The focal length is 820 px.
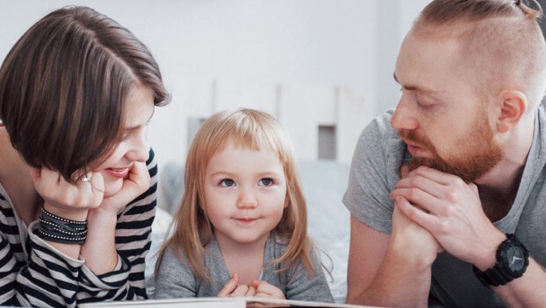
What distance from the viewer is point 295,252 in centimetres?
139

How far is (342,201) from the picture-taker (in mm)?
1484

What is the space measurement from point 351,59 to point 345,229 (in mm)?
979

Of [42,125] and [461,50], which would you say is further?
[461,50]

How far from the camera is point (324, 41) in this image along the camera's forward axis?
2.95 metres

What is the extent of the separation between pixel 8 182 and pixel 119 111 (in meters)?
0.28

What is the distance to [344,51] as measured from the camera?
2986 mm

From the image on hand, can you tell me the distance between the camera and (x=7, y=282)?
1147 mm

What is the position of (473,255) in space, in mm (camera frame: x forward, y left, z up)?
(1203, -292, -148)

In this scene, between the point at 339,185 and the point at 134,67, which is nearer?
the point at 134,67

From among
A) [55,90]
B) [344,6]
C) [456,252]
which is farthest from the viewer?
[344,6]

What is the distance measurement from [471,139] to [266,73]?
66.2 inches

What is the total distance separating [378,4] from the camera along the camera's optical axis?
3.01 meters

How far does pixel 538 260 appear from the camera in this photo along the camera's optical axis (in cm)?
134

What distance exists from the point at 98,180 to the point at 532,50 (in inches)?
26.7

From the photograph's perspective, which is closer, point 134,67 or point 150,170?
point 134,67

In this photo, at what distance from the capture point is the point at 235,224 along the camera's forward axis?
1351 mm

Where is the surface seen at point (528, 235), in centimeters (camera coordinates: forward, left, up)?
(131, -41, -13)

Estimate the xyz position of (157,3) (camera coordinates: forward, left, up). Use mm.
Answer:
(2700, 382, 499)

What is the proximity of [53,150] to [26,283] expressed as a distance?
223mm

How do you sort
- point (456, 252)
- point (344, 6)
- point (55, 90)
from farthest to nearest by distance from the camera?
point (344, 6) > point (456, 252) > point (55, 90)

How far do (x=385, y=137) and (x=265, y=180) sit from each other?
0.71 ft

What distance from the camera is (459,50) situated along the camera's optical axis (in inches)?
48.5
